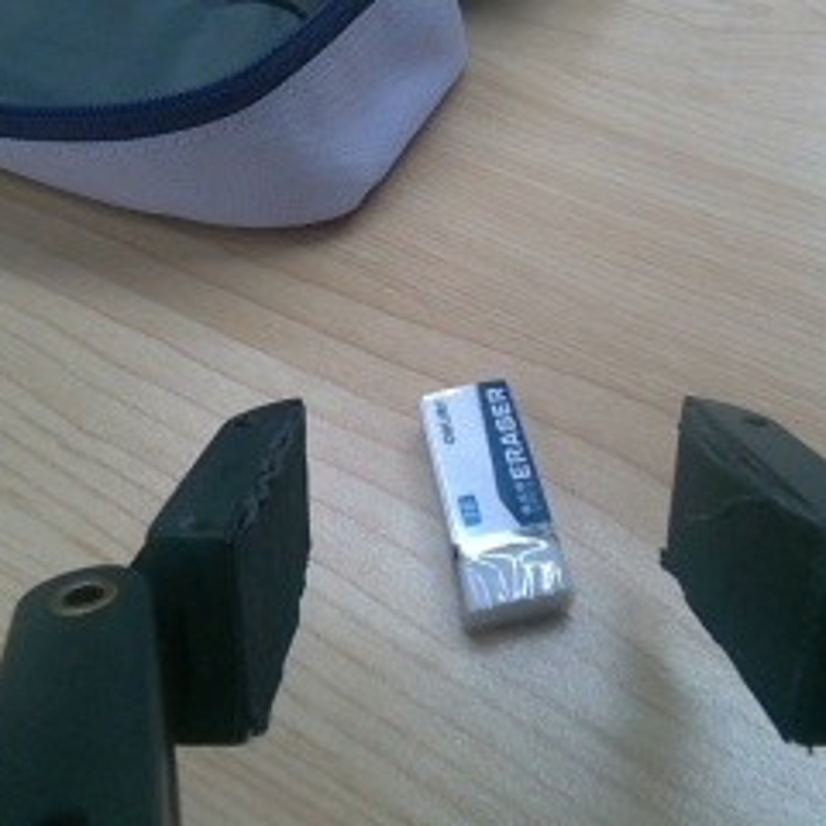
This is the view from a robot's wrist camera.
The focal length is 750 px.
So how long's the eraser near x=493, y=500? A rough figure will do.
4 centimeters

